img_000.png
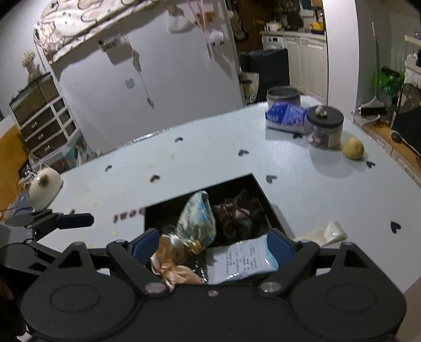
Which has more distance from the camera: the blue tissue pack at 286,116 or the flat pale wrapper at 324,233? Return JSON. {"estimate": "blue tissue pack"}
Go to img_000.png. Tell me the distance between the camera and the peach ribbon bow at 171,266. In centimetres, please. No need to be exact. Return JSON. {"estimate_cm": 24}
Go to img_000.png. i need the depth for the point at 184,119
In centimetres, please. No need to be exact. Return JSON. {"estimate_cm": 130}
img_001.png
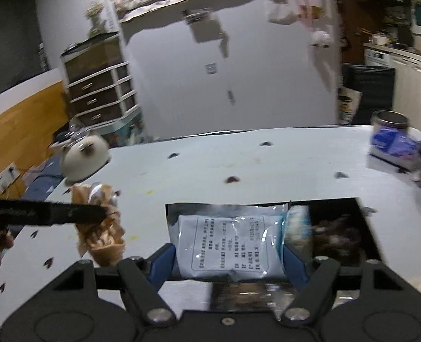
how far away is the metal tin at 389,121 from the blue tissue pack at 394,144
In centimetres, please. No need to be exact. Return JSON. {"estimate_cm": 12}
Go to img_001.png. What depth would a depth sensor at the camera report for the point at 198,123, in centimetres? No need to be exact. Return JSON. {"estimate_cm": 137}
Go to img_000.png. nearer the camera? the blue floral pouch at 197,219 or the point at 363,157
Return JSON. {"estimate": "blue floral pouch at 197,219"}
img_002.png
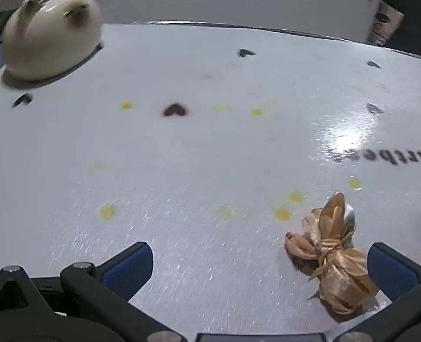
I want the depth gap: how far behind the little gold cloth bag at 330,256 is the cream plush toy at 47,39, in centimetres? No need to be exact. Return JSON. {"estimate_cm": 15}
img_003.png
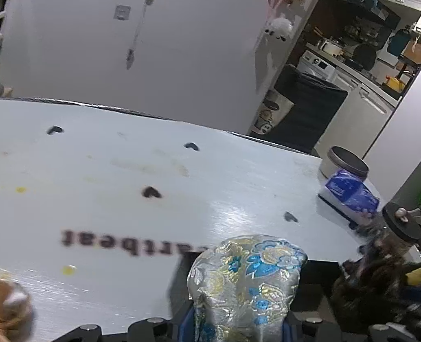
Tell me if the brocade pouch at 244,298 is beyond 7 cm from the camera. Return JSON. {"estimate": true}
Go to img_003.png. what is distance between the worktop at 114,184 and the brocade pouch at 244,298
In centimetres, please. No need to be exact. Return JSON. {"estimate_cm": 34}
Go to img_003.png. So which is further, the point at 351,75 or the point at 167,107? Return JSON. {"estimate": "point at 351,75"}
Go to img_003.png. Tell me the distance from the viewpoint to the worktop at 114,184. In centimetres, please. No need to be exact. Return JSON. {"estimate_cm": 43}
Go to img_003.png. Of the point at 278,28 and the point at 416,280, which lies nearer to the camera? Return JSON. {"estimate": "point at 416,280"}
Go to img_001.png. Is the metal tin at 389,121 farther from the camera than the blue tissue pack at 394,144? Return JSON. {"estimate": true}
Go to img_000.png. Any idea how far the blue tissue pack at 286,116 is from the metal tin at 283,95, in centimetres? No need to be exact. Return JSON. {"estimate_cm": 13}
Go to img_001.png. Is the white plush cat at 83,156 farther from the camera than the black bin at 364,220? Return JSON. {"estimate": true}
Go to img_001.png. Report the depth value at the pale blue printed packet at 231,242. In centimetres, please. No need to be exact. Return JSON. {"estimate_cm": 14}
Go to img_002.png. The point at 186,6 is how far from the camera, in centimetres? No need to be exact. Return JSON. {"estimate_cm": 111}
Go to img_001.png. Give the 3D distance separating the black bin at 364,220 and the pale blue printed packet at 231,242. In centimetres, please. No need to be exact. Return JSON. {"estimate_cm": 22}
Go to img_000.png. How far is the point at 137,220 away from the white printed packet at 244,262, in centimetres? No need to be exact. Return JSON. {"estimate_cm": 27}
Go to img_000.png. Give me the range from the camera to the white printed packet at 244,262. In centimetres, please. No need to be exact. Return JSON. {"estimate_cm": 23}
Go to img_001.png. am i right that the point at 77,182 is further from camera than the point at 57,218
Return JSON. {"estimate": true}
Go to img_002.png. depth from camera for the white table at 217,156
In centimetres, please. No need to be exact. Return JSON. {"estimate_cm": 35}
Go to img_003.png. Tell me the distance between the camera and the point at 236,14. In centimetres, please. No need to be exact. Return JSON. {"estimate_cm": 107}
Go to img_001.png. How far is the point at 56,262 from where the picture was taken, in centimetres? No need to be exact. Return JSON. {"estimate_cm": 39}
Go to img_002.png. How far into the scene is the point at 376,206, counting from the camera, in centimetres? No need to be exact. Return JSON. {"estimate_cm": 31}
